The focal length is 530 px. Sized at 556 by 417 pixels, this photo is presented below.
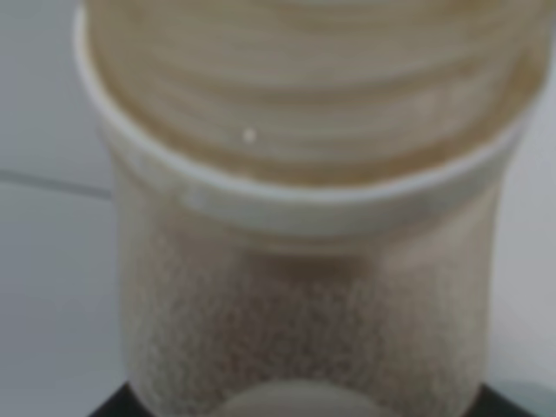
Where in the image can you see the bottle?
(304,261)

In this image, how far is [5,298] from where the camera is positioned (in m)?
0.428
